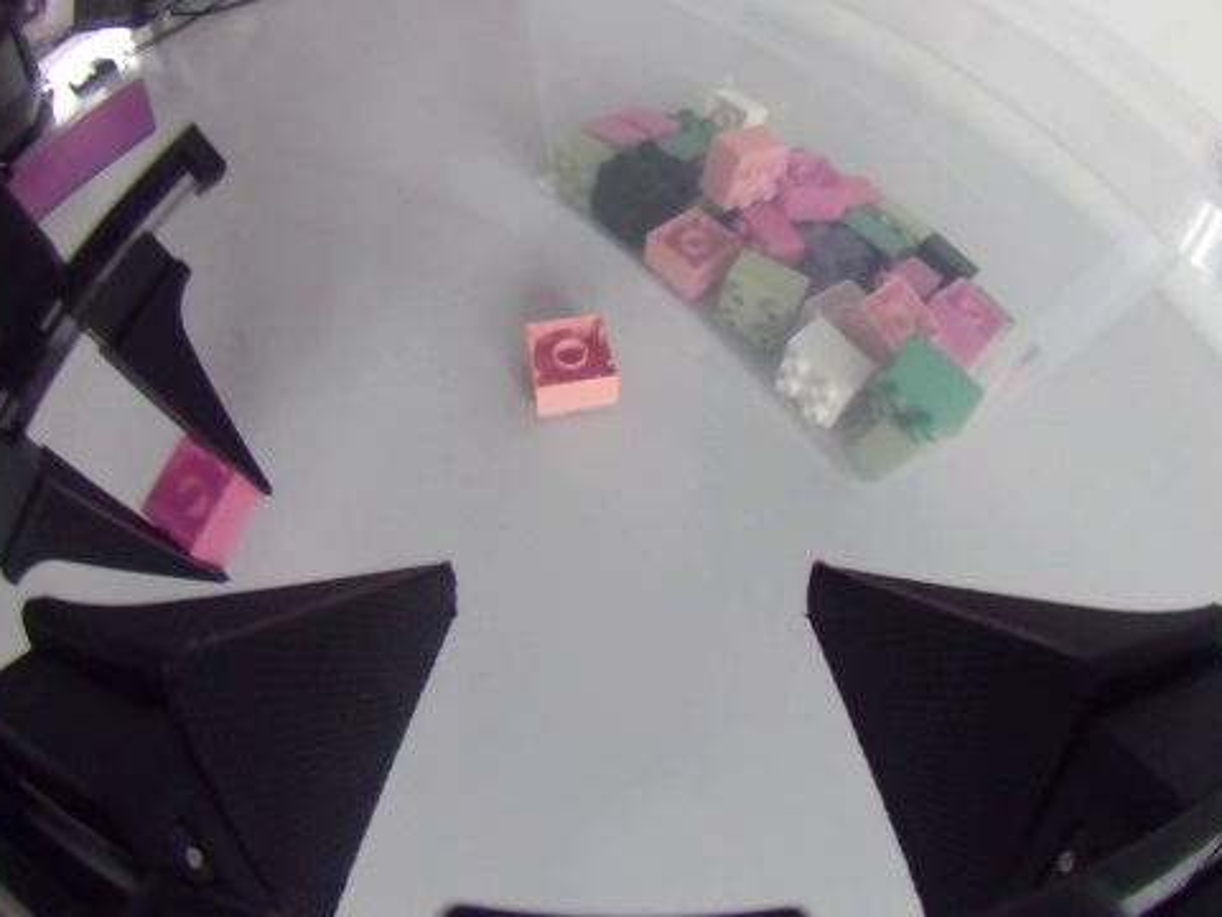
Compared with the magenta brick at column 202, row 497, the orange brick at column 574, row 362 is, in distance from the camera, farther.
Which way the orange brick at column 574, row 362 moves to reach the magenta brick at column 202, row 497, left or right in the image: left.
